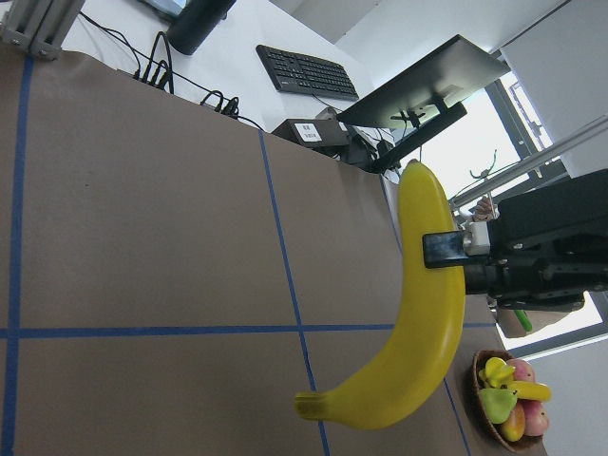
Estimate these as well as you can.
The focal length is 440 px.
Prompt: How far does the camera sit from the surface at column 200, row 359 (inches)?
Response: 22 in

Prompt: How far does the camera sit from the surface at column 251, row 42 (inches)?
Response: 47 in

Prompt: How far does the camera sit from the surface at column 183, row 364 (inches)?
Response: 21 in

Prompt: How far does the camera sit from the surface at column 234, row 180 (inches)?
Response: 29 in

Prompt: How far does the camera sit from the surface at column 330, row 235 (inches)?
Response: 34 in

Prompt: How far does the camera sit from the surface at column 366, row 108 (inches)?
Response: 41 in

